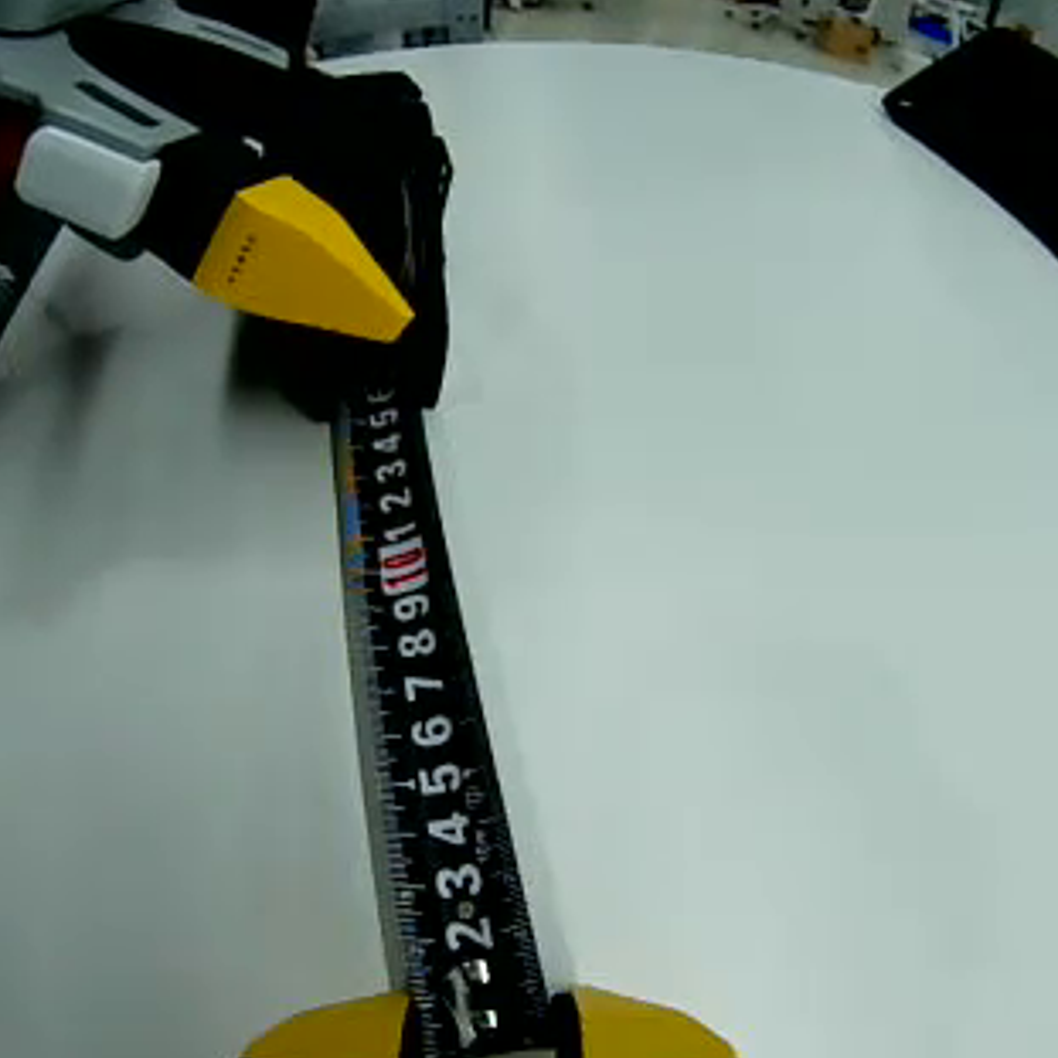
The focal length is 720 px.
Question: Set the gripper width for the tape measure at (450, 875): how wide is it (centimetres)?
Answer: 2.4 centimetres

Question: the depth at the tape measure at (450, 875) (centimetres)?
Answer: 11.6 centimetres

